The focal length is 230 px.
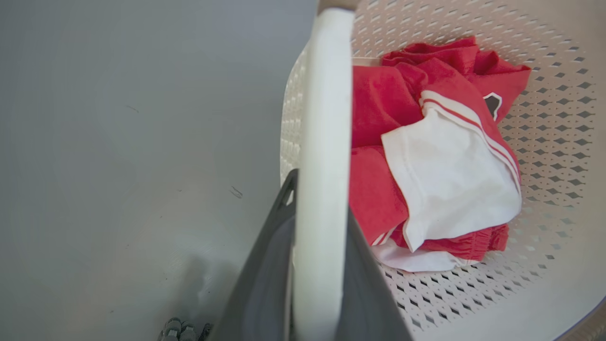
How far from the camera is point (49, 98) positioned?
25.6 centimetres

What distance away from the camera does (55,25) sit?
0.823ft

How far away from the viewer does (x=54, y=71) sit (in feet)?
0.829

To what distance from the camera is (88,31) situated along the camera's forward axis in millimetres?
267

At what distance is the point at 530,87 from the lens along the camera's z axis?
0.696ft
